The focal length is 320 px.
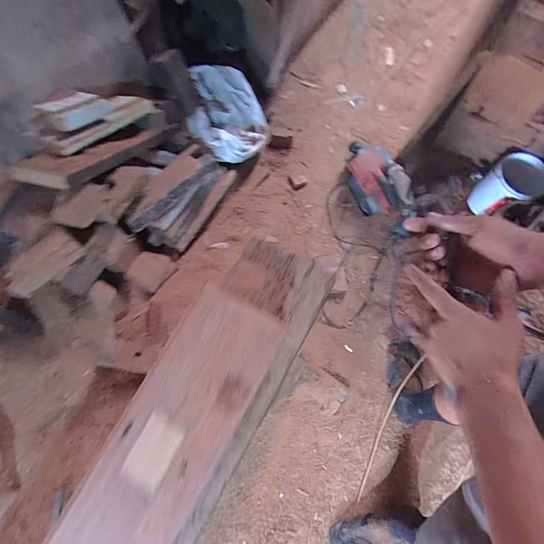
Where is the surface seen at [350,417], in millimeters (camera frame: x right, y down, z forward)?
(266, 494, 1101)

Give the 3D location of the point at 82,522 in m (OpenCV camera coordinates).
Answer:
(-0.166, 0.219, 0.283)

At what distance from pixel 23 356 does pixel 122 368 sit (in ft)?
0.88

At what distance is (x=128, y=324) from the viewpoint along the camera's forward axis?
990 mm

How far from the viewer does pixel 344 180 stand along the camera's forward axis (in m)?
1.40

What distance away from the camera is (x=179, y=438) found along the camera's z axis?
30.0 centimetres

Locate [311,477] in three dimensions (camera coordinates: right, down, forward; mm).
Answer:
(131, 685, 1079)

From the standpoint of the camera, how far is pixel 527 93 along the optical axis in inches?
34.63

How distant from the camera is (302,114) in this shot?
148.0cm

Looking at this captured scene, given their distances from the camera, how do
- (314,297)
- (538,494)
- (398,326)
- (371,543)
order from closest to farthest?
1. (538,494)
2. (314,297)
3. (371,543)
4. (398,326)

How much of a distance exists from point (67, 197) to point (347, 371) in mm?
1011

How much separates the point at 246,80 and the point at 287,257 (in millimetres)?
1059

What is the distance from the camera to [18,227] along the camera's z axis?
898 mm

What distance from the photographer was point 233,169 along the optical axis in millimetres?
1309

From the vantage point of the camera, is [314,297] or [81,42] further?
[81,42]

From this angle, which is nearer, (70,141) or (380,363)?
(70,141)

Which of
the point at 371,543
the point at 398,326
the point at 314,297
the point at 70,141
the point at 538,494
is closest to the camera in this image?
the point at 538,494

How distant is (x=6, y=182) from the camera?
847 millimetres

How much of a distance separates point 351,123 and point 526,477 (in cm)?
149.1

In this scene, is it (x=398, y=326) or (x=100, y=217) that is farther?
(x=398, y=326)

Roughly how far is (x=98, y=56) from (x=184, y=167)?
1.232 ft

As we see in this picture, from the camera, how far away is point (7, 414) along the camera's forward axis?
0.89 meters

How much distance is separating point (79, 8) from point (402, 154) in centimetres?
109.5
